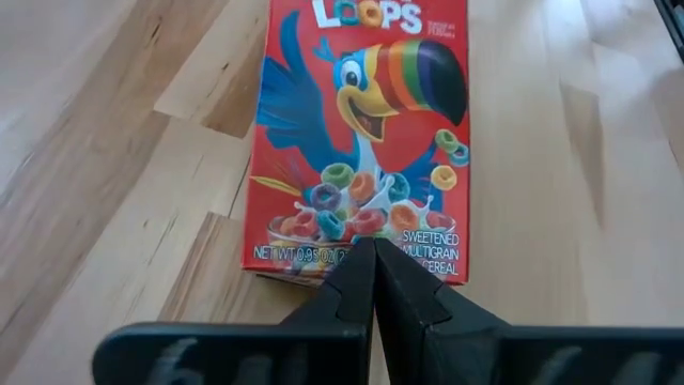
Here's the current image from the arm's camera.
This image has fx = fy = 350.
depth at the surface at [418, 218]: 0.12 m
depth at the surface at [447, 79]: 0.13 m
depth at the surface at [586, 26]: 0.27 m
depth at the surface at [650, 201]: 0.20 m
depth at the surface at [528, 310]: 0.15 m
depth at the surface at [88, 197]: 0.13 m
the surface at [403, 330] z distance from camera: 0.07 m
